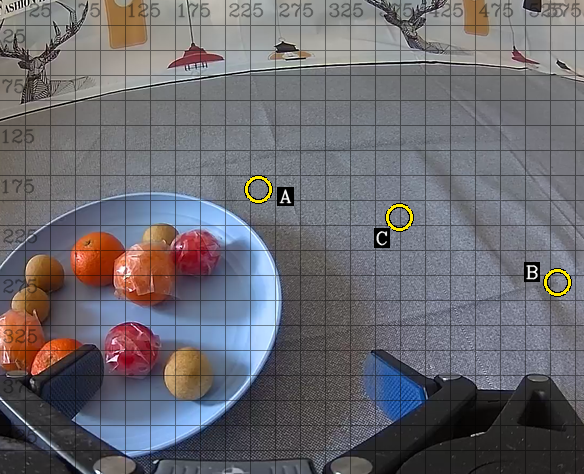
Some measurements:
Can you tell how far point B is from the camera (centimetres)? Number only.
26.1
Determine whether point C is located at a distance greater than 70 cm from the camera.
no
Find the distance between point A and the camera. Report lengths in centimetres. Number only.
32.9
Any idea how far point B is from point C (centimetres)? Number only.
14.1
